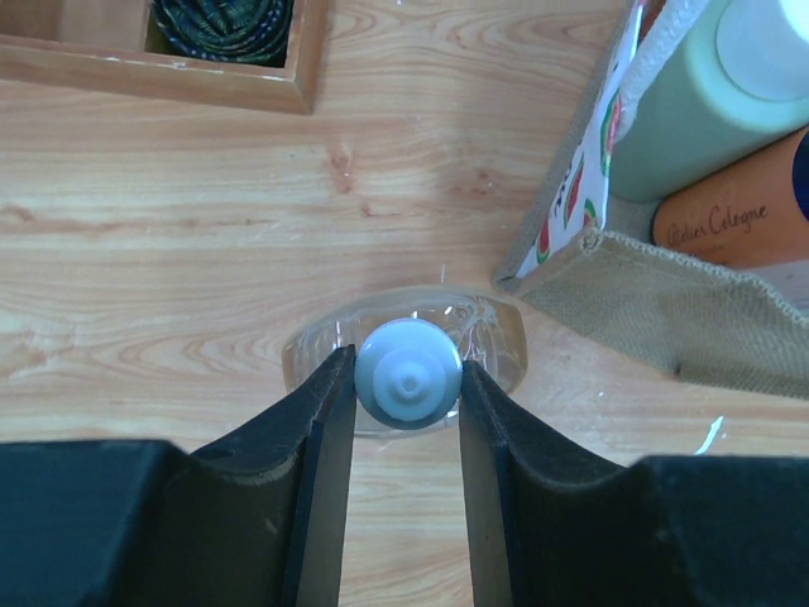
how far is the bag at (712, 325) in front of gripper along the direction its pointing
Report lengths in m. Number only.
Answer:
0.045
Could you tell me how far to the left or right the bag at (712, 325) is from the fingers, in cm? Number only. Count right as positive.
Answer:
12.3
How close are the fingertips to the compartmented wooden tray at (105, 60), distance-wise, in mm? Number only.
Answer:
267
